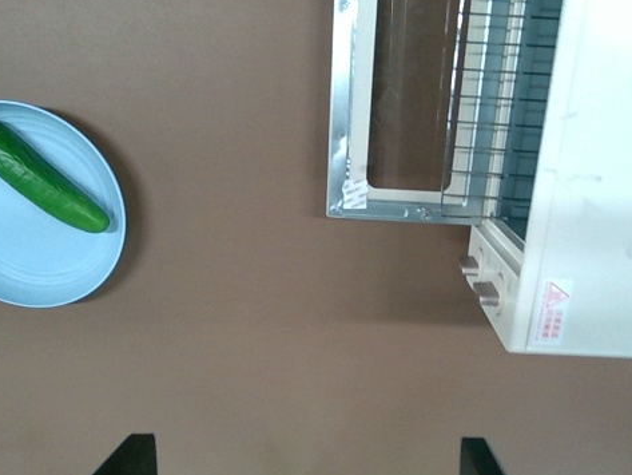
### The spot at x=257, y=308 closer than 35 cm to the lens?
no

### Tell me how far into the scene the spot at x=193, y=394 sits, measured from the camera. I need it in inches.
~25.8 in

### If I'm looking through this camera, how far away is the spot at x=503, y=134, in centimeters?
~50.9 cm

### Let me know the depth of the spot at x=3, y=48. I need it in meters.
~0.548 m

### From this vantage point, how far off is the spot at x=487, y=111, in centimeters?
~50.4 cm

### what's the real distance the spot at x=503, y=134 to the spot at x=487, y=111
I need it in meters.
~0.028 m

